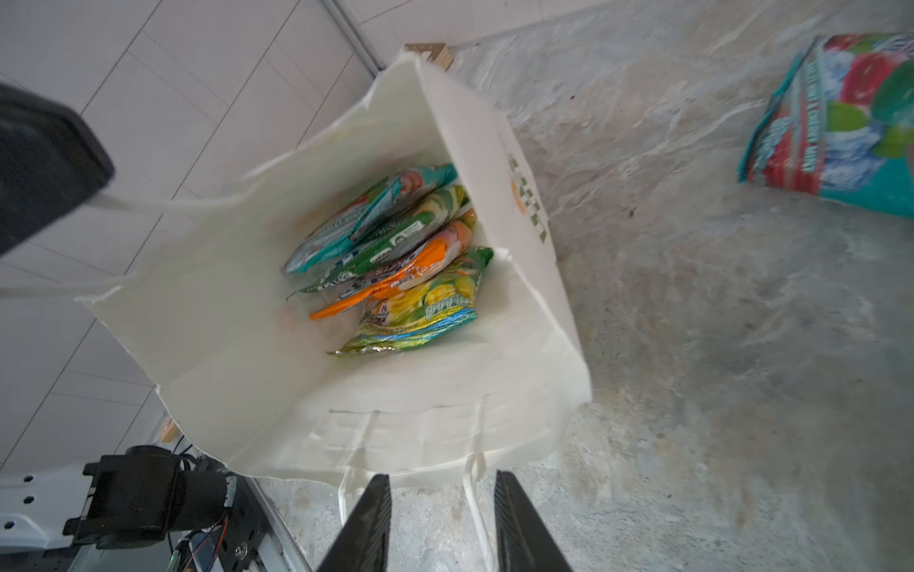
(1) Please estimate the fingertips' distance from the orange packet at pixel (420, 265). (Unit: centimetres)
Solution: 18.0 centimeters
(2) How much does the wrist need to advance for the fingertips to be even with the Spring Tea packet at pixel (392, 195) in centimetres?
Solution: 19.1 centimeters
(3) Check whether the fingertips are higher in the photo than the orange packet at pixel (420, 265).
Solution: no
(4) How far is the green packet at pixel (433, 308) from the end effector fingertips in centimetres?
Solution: 16.8 centimeters
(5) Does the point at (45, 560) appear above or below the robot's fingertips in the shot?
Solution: below
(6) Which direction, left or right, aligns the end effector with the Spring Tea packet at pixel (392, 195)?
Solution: left
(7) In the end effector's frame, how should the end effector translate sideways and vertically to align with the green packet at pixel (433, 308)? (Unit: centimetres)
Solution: 0.3 centimeters left; 2.8 centimeters down
